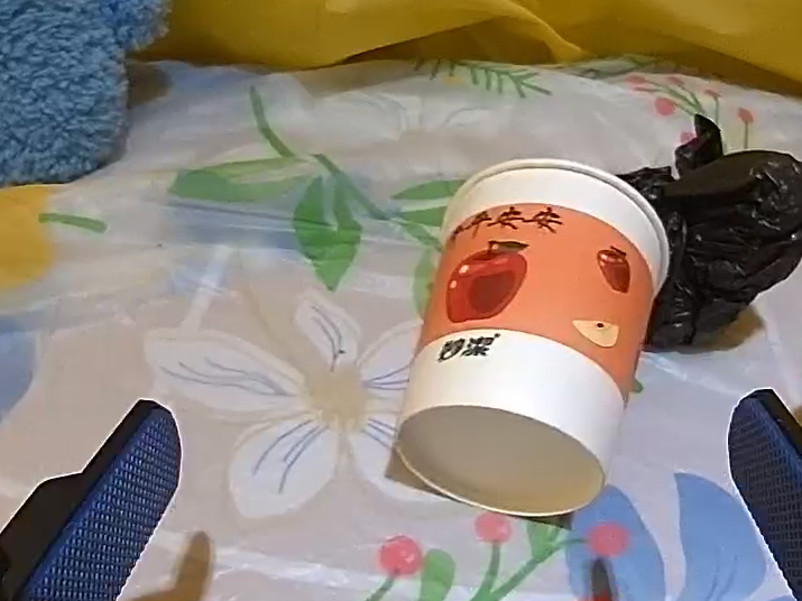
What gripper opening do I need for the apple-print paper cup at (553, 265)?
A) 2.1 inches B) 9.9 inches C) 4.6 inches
A
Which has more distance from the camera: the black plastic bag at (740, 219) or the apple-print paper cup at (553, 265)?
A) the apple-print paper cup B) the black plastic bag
B
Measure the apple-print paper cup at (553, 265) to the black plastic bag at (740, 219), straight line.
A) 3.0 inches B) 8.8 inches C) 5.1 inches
A
